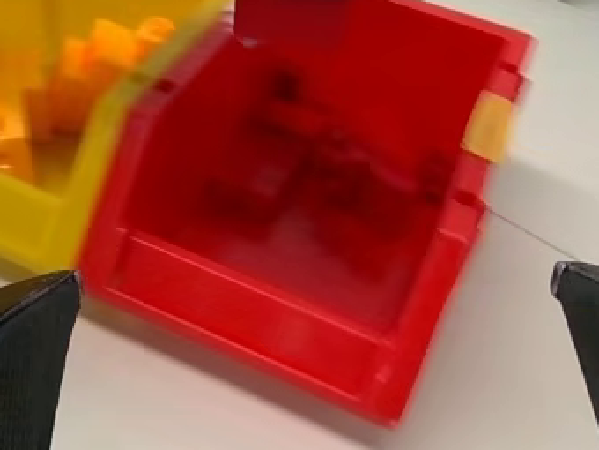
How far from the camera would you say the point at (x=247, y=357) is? 239 mm
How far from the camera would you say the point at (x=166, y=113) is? 244 mm
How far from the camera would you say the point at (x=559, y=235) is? 352 mm
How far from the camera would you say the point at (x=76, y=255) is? 240 mm
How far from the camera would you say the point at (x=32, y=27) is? 341 mm
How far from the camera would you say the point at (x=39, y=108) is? 303 mm
